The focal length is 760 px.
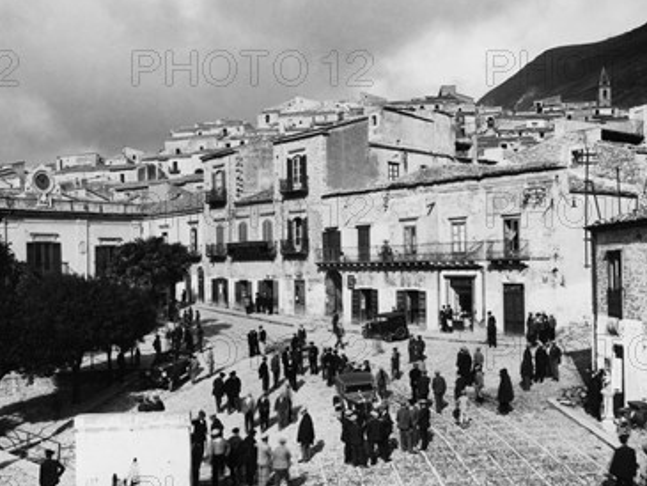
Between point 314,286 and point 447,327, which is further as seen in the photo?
point 314,286

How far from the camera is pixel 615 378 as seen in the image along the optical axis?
20.3 meters

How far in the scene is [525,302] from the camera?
31.4 m

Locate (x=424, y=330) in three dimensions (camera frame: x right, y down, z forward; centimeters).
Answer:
(445, 388, 3339)

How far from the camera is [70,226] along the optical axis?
4862 centimetres

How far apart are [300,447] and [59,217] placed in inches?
1407

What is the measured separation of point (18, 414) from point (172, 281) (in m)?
18.4

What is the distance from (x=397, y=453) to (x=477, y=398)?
4.57 m

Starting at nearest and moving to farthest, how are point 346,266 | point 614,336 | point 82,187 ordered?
point 614,336, point 346,266, point 82,187

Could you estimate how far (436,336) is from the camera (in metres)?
31.2

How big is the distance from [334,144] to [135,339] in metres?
19.0

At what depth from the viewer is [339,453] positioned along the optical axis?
54.4 ft

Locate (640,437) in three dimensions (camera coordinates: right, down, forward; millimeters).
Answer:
(7284, 4463, 17371)

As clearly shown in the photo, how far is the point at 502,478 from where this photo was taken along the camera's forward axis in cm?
1446

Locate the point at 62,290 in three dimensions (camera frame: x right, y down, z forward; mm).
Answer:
(-8325, 1504, 23974)

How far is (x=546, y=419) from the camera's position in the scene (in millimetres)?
18616

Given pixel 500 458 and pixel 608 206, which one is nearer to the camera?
pixel 500 458

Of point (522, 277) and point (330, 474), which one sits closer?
point (330, 474)

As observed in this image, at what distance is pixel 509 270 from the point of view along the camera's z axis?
3209 centimetres

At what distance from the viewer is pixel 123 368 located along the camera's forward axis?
1083 inches

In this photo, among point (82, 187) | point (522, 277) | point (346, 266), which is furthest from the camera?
point (82, 187)

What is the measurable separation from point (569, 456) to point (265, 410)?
6990mm

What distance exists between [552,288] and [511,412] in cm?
1271
